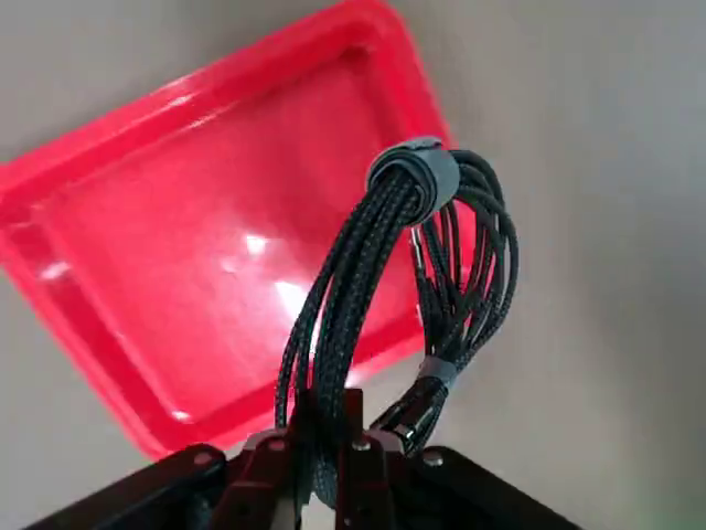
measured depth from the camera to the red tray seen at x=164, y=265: 13.5 inches.
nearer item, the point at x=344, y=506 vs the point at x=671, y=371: The point at x=344, y=506.
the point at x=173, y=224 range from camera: 13.2 inches.
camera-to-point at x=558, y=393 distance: 16.6 inches.
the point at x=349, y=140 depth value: 13.3 inches.
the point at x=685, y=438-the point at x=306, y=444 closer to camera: The point at x=306, y=444.
